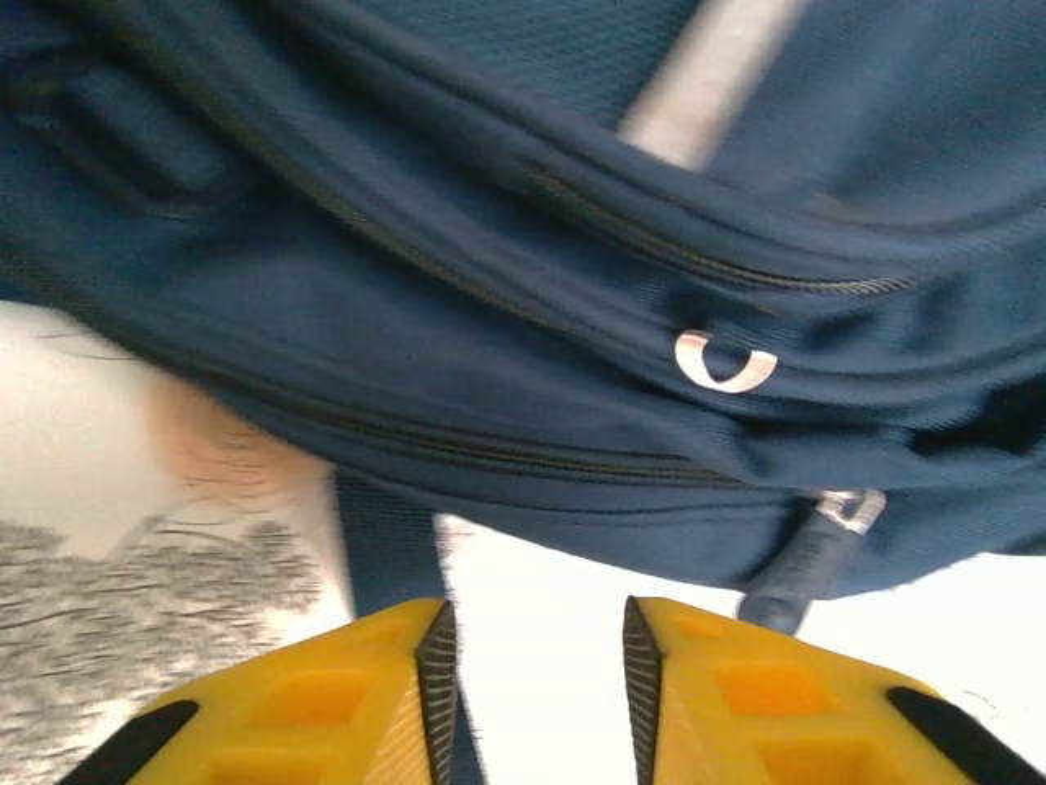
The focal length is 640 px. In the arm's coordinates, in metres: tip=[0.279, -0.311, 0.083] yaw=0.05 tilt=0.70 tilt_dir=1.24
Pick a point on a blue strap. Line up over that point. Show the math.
Blue strap: pixel (383, 555)
Going straight down, the gripper lands at: (459, 582)
Offset right in the picture ≈ -0.018 m
Offset up in the picture ≈ 0.007 m
Picture right, in the arm's axes = (cos(yaw), sin(yaw)) = (cos(0.05), sin(0.05)) = (0.999, 0.050)
Picture up, in the arm's axes = (-sin(yaw), cos(yaw)) = (-0.050, 0.999)
Move = offset right × picture right + offset up × picture up = -0.018 × (0.999, 0.050) + 0.007 × (-0.050, 0.999) = (-0.018, 0.006) m
Goal = tip + move = (0.279, -0.311) + (-0.018, 0.006) = (0.261, -0.305) m
Length of the move = √((-0.018)² + 0.006²) = 0.019 m
Lined up to begin with (within 0.02 m)? 0.019 < 0.02, so yes
